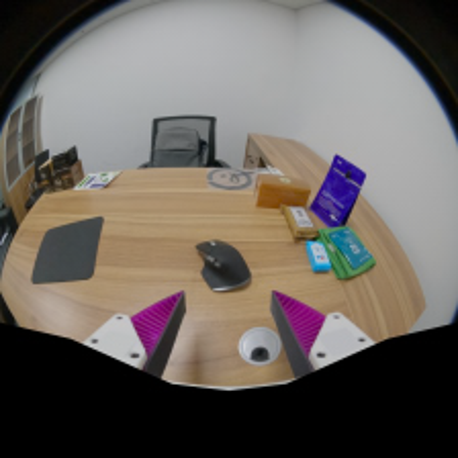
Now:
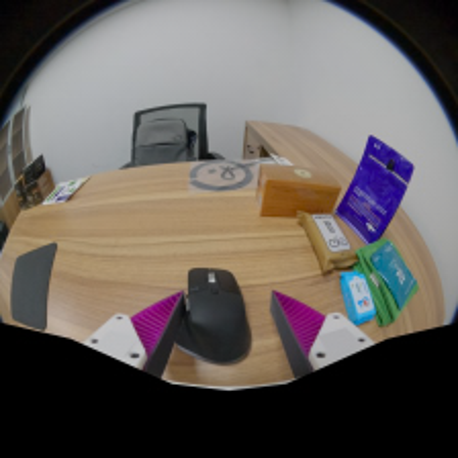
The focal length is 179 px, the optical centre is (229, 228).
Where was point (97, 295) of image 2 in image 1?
[149, 246]
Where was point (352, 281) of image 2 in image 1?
[313, 245]
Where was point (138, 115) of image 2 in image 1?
[156, 122]
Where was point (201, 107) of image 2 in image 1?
[211, 120]
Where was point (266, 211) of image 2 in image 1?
[260, 203]
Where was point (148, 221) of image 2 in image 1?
[182, 205]
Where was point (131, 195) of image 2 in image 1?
[165, 187]
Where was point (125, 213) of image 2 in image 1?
[164, 199]
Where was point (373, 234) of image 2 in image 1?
[335, 222]
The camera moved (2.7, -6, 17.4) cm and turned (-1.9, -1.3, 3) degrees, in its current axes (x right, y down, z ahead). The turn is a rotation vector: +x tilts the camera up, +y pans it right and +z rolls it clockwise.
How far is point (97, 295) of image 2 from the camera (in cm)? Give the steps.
Match in image 1: (149, 246)
Lens distortion: too large to triangulate
Estimated depth ≈ 18.8 cm
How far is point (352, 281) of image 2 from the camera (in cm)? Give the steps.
Match in image 1: (313, 245)
Lens distortion: too large to triangulate
Estimated depth ≈ 20.5 cm
